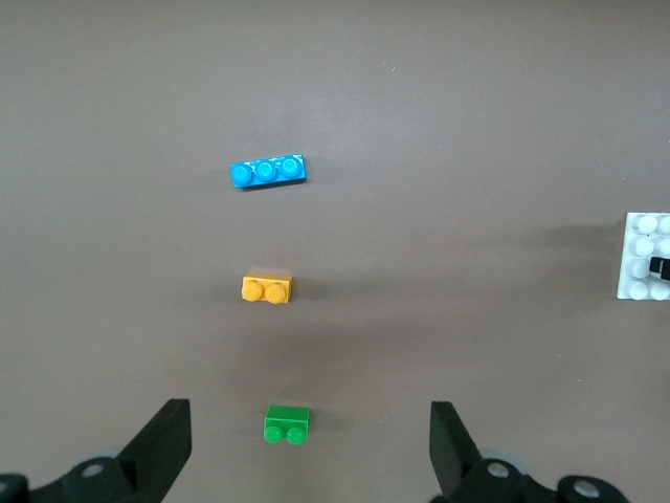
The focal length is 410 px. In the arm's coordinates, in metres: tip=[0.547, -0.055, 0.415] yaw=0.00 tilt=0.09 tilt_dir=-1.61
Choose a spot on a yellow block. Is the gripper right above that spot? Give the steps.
Yellow block: at (259, 285)
Spot straight below the gripper: (332, 247)
Offset right in the picture ≈ -0.097 m
Offset up in the picture ≈ -0.042 m
Picture right, in the arm's axes = (cos(yaw), sin(yaw)) = (cos(0.00), sin(0.00)) = (1.000, 0.000)
Picture up, in the arm's axes = (-sin(yaw), cos(yaw)) = (0.000, 1.000)
Move = offset right × picture right + offset up × picture up = -0.097 × (1.000, 0.000) + (-0.042) × (0.000, 1.000) = (-0.097, -0.042) m
Goal = tip + move = (0.547, -0.055) + (-0.097, -0.042) = (0.450, -0.097) m
Length of the move = √((-0.097)² + (-0.042)²) = 0.106 m
Lined up (within 0.02 m)? 0.106 ≥ 0.02, so no
